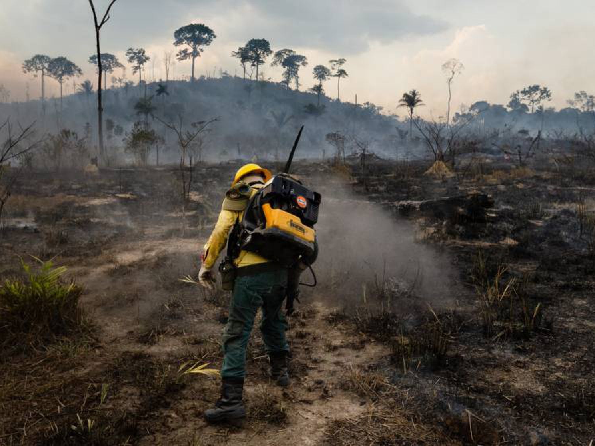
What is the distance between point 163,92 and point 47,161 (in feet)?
128

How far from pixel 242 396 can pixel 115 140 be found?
181 ft

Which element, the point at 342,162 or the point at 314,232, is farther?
the point at 342,162

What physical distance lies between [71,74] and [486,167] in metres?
72.4

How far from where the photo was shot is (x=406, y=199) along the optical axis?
11432 mm

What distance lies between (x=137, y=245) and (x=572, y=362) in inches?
264

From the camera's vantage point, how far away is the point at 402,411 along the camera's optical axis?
275 centimetres

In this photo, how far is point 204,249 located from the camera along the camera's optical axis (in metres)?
2.80

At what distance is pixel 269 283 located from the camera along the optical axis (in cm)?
283

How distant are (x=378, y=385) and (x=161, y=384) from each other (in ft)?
5.22

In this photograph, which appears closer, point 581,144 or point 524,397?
point 524,397

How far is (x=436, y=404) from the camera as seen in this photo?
9.30ft

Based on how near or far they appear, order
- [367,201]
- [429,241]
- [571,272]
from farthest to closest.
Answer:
[367,201] > [429,241] > [571,272]

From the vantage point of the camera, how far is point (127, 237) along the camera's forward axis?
827cm

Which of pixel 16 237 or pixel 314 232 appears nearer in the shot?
pixel 314 232

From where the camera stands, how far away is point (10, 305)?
3484 mm

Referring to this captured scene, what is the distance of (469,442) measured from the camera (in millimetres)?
2468

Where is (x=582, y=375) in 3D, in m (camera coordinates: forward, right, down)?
(3.21, 2.13, 1.14)

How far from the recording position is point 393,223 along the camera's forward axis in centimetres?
833

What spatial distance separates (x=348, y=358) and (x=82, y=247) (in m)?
5.79

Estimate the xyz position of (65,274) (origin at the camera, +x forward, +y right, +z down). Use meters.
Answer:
(5.88, -3.41, 0.76)

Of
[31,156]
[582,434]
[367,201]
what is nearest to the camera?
[582,434]

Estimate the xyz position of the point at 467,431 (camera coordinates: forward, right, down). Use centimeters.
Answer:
(253, 102, 125)
